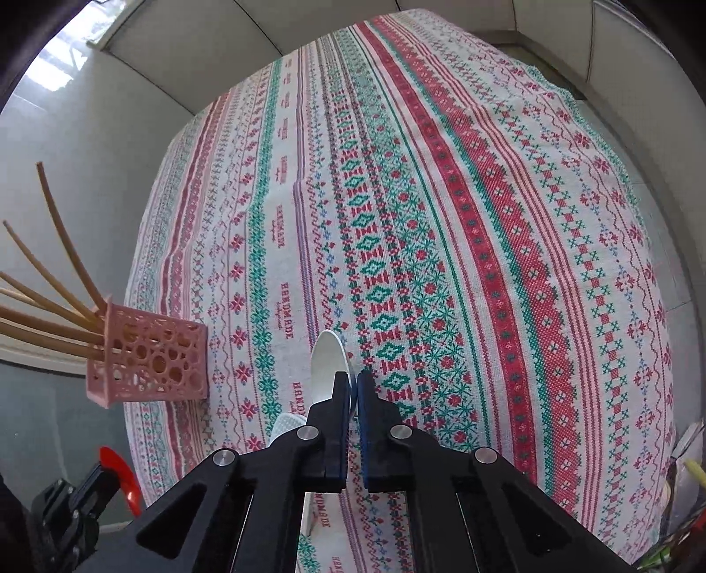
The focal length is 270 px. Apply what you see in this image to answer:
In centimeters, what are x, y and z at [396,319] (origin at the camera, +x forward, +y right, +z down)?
(16.2, 2.5, 0.5)

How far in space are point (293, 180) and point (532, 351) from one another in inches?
8.96

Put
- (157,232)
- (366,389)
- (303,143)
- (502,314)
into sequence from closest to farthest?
(366,389) → (502,314) → (303,143) → (157,232)

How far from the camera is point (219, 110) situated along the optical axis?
0.344 metres

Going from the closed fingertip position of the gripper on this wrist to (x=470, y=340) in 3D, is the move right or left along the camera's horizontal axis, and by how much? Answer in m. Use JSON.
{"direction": "right", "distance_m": 0.064}

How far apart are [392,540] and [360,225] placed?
0.221 metres

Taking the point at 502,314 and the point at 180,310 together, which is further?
the point at 180,310

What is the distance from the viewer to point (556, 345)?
0.123 meters

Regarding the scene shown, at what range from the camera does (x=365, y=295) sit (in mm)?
172

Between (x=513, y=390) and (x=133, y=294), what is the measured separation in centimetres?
45.4

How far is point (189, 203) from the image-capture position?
0.963 feet

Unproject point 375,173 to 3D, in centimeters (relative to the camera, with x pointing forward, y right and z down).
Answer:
(18.6, 1.5, -10.3)

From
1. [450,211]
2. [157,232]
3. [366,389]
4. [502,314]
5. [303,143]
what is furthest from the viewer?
[157,232]

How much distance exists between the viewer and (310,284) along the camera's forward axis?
0.619ft

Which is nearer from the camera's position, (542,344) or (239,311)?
(542,344)

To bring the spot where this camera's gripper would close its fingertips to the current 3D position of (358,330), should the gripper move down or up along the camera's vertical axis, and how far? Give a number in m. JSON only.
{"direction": "up", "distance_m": 0.024}

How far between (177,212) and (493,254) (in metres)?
0.379

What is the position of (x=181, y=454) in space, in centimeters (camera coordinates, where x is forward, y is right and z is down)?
(21.4, -18.3, 15.2)

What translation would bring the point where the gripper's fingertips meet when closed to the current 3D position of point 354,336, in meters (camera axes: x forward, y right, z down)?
(0.040, -0.001, -0.020)

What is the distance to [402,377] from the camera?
0.154 metres

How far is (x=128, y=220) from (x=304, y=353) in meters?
0.667

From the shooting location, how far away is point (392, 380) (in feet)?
0.513

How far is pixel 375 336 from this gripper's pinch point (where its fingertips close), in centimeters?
4.2

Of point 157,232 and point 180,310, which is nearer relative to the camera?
point 180,310

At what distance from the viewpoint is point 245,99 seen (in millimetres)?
316

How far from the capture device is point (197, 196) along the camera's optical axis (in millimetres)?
288

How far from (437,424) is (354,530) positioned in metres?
0.100
